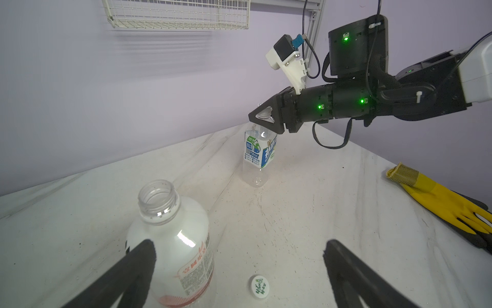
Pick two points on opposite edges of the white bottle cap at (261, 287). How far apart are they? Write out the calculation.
Actual size ≈ 3.0 cm
Opposite edges: (250, 287), (269, 287)
Apparent size = 269 − 250 = 19 px
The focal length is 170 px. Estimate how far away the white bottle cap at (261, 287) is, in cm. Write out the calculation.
Distance = focal length × actual size / apparent size = 170 × 3.0 / 19 = 26.8 cm
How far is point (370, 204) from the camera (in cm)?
42.6
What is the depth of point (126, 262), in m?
0.069
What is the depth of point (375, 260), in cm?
32.5
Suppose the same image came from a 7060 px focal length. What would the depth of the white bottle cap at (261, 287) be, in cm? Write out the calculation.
Distance = focal length × actual size / apparent size = 7060 × 3.0 / 19 = 1114.7 cm
